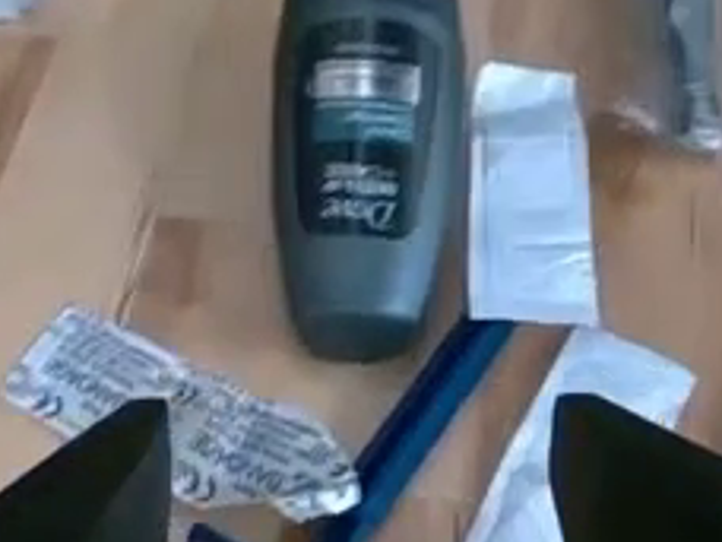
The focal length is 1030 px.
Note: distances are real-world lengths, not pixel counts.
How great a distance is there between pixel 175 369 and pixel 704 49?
0.163m

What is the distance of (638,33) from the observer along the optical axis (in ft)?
0.966

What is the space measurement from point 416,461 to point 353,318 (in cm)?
3.3

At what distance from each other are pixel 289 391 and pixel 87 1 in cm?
14.1

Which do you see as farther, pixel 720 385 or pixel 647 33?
pixel 647 33

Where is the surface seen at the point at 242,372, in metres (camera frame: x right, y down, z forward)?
(-0.027, 0.023, 0.232)

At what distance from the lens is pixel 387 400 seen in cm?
22.9

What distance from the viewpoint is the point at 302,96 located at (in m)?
0.234

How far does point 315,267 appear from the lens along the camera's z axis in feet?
0.737

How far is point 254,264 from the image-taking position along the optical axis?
24.8 centimetres

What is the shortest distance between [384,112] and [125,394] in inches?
3.36

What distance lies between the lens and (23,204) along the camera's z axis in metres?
0.255

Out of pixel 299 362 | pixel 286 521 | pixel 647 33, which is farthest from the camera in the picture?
pixel 647 33

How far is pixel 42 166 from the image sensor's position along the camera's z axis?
0.861ft

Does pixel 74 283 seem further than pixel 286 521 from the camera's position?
Yes

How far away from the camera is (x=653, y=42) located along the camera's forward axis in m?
0.292

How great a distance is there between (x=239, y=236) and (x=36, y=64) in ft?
0.277

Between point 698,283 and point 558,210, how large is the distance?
38mm

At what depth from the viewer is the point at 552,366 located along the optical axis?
0.770 ft

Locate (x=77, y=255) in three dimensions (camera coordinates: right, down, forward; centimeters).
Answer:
(-7.0, -0.4, 24.8)

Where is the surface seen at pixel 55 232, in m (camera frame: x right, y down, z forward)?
(-0.076, -0.009, 0.251)

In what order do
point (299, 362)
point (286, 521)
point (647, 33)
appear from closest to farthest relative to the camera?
point (286, 521), point (299, 362), point (647, 33)
